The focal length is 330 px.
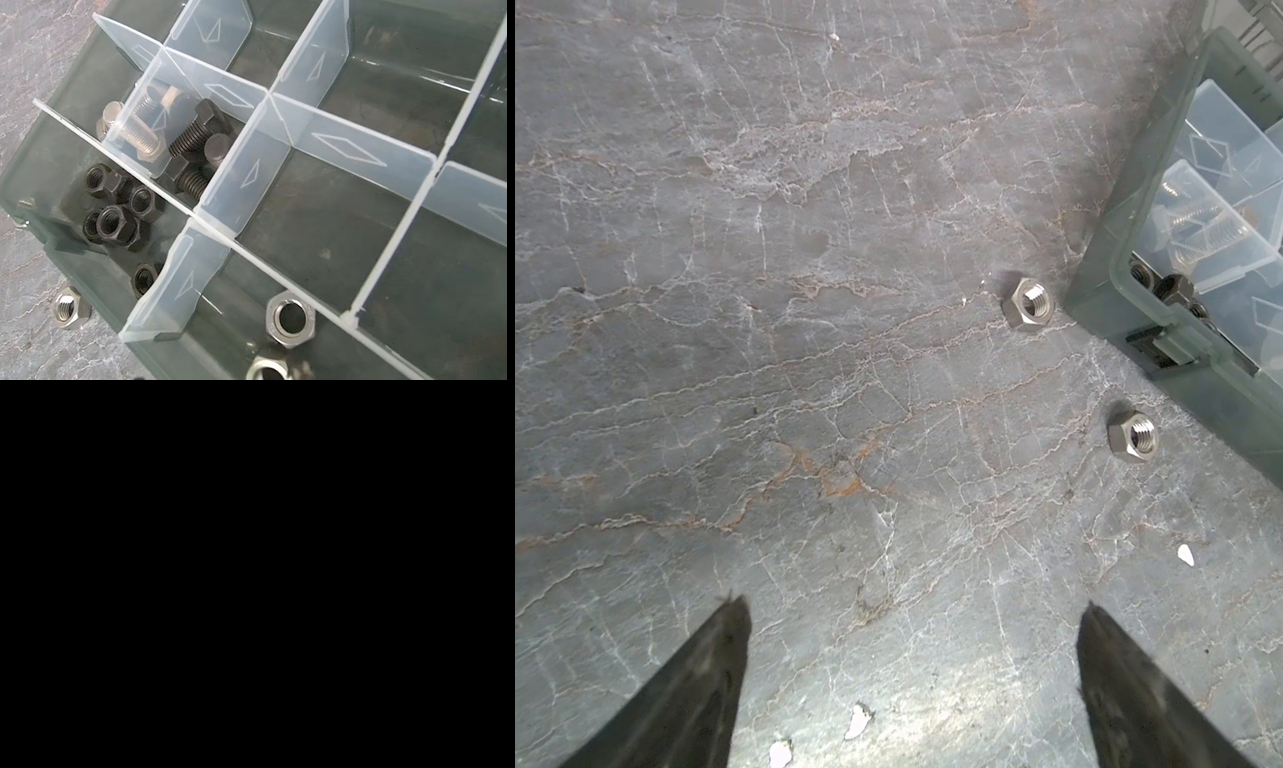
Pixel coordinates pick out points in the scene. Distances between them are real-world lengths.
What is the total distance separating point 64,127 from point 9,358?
0.537ft

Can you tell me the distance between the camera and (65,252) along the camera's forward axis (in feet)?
0.589

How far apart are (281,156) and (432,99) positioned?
0.268 feet

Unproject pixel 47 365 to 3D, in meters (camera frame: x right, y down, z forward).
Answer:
(-0.142, 0.113, 0.207)

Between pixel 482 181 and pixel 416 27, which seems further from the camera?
pixel 416 27

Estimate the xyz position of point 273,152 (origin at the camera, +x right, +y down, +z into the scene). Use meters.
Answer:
(0.010, -0.018, 0.179)

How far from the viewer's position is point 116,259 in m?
0.212

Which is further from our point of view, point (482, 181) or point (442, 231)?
point (442, 231)

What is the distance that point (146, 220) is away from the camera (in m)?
0.207

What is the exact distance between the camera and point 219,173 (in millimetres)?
144

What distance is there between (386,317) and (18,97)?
36.0cm

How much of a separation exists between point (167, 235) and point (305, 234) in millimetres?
88

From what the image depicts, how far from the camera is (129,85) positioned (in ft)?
0.827

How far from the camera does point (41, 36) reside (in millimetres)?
327

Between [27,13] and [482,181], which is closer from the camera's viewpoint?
[482,181]

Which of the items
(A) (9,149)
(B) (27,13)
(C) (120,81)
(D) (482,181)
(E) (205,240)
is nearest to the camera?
(D) (482,181)

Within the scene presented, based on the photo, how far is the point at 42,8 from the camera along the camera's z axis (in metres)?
0.342

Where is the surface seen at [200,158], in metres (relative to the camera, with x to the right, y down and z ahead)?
(-0.034, -0.018, 0.205)

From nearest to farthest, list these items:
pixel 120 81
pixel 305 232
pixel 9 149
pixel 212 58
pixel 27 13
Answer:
pixel 305 232, pixel 212 58, pixel 120 81, pixel 9 149, pixel 27 13

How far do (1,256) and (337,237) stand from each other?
0.265 metres

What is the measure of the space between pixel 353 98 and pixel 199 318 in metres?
0.148

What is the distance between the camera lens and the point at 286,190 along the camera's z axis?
19.3 cm

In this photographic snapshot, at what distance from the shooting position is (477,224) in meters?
0.154
